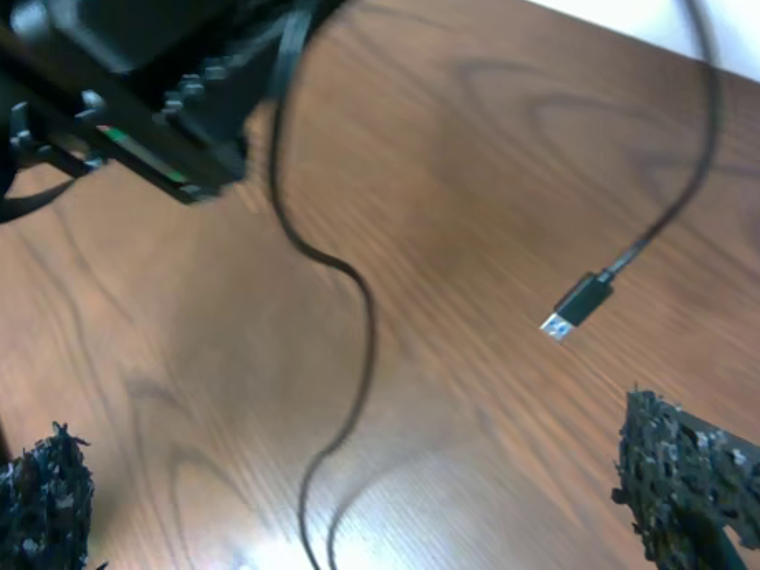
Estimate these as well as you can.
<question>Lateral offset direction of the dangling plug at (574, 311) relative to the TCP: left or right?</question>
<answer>right</answer>
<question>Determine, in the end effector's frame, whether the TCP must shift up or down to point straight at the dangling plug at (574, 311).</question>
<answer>down</answer>
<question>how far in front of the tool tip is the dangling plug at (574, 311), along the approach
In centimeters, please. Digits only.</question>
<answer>28.0</answer>
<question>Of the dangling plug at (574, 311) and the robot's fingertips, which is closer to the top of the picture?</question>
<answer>the dangling plug at (574, 311)</answer>
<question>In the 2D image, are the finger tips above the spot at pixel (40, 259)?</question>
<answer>no</answer>
